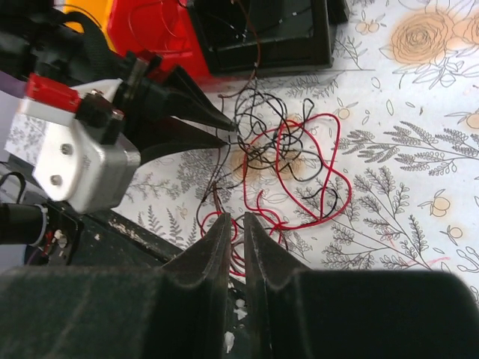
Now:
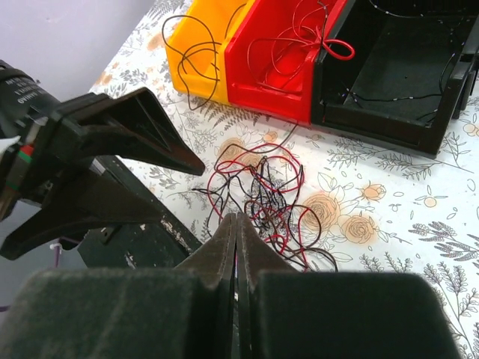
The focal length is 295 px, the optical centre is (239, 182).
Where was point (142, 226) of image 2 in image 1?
[96, 236]
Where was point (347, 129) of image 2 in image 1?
[245, 68]
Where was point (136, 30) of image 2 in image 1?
hidden
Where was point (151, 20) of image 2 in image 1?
hidden
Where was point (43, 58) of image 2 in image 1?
out of view
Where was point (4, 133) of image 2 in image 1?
out of view
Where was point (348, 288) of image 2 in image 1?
on the gripper
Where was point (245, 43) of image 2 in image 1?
[127, 15]
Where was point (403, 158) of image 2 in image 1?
[309, 79]
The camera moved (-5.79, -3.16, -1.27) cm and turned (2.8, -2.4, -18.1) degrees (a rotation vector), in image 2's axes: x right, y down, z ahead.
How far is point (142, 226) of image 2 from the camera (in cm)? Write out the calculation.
Match in image 1: (96, 236)
Lens distortion: small
Without the rotation = (96, 236) rotated by (-2.8, 2.4, 18.1) degrees = (98, 205)
Shift in x = 98 − 142 = -44 px
Pixels from centre = 98 − 239 = -141 px
Depth = (focal length × move right − pixels from centre × move ahead) ÷ shift = (295 × (-5.79) − (-141) × (-1.27)) ÷ (-44) = (-1708.05 − 179.07) ÷ (-44) = -1887.12 ÷ (-44) = 42.9 cm
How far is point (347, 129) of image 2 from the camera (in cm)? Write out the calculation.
Match in image 1: (245, 68)
Lens distortion: small
Without the rotation = (245, 68) rotated by (-2.8, 2.4, 18.1) degrees = (289, 93)
Shift in x = 289 − 347 = -58 px
Pixels from centre = 289 − 239 = 50 px
Depth = (focal length × move right − pixels from centre × move ahead) ÷ shift = (295 × (-5.79) − 50 × (-1.27)) ÷ (-58) = (-1708.05 − (-63.5)) ÷ (-58) = -1644.55 ÷ (-58) = 28.4 cm
